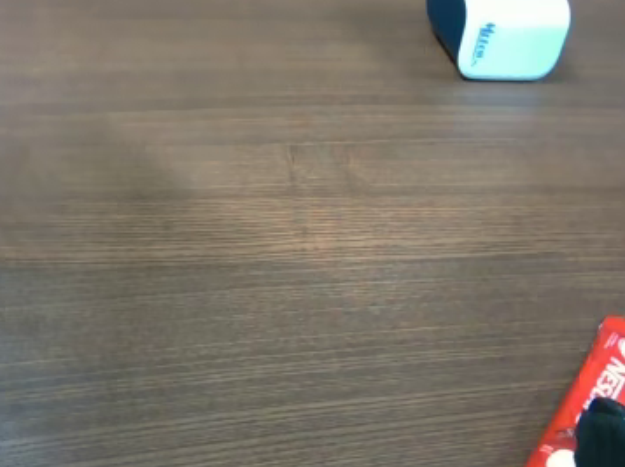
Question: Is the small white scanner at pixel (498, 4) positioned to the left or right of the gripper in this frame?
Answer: From what I can see, right.

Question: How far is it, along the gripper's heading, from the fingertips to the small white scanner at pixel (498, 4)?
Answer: About 39 cm, forward only.

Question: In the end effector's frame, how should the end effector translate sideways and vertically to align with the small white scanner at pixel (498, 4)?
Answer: It's 16 cm right and 4 cm up.

